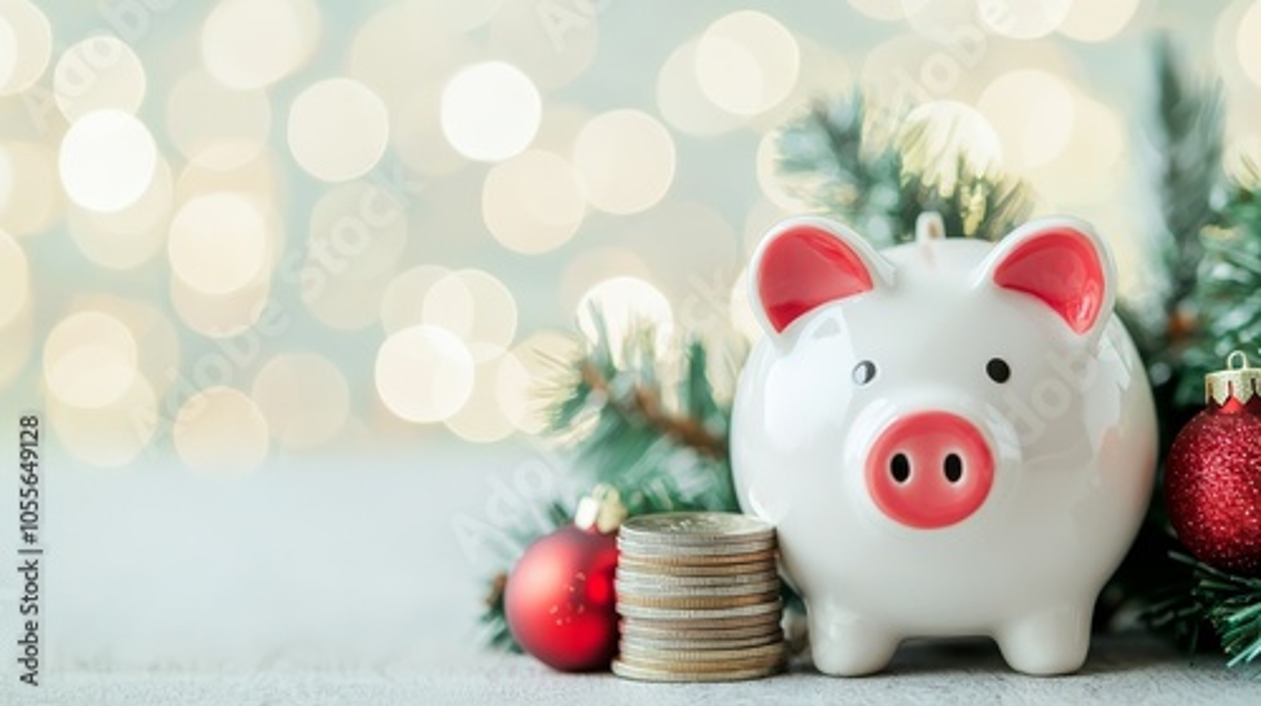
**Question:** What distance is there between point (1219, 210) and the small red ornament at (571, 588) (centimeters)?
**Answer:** Roughly 13.8 cm

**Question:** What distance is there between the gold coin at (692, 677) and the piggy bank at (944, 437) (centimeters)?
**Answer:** Roughly 5.8 cm

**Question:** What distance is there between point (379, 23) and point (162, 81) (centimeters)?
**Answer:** Roughly 5.4 cm

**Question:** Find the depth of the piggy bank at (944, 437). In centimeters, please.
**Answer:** Roughly 38.1 cm

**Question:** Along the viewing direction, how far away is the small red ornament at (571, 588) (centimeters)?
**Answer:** Roughly 40.4 cm

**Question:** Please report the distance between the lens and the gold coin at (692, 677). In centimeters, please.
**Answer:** Roughly 39.5 cm

